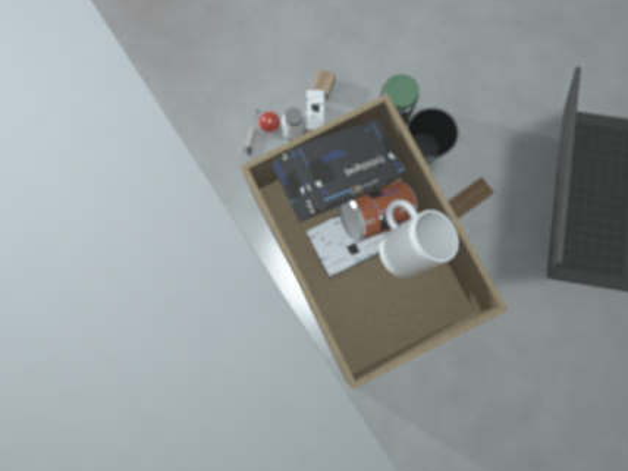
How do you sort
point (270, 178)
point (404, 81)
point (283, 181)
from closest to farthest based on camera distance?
point (283, 181)
point (404, 81)
point (270, 178)

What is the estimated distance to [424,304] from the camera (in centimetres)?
121.1

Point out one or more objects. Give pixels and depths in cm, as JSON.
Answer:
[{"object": "can", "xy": [373, 212], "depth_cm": 109.2}, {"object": "box", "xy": [338, 169], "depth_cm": 101.6}, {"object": "mug", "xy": [405, 245], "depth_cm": 104.2}]

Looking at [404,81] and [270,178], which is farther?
[270,178]

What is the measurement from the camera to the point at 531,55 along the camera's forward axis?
1.282 meters

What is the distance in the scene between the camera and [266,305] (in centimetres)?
206.0

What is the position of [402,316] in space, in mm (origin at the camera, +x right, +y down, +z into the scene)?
(153, 139, 1208)

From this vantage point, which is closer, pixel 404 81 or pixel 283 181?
pixel 283 181

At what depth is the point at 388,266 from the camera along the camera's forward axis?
109.2 cm

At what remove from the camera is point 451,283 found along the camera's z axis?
47.88 inches

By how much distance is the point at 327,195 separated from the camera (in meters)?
0.993

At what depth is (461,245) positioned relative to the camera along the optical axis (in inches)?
42.56

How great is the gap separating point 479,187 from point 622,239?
10.23 inches

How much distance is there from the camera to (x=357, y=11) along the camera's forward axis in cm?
129.4

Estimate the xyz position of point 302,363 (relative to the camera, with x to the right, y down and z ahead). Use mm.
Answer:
(-33, 373, 2036)

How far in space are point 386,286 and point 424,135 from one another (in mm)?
283

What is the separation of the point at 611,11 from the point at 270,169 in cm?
71.1

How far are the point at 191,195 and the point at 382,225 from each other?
1121 millimetres
